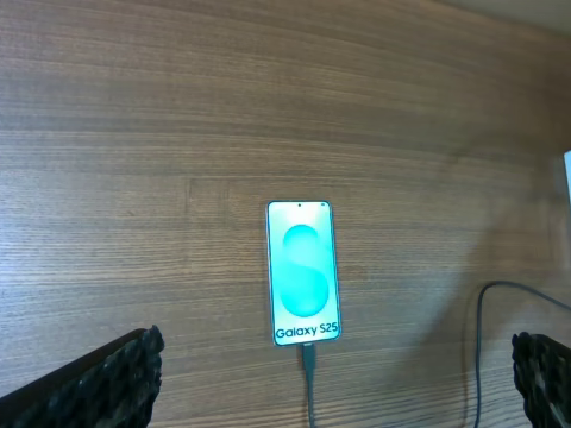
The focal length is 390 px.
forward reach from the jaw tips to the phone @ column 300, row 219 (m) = 0.29
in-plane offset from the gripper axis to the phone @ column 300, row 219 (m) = left 0.05 and down 0.11
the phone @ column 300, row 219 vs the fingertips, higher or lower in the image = higher
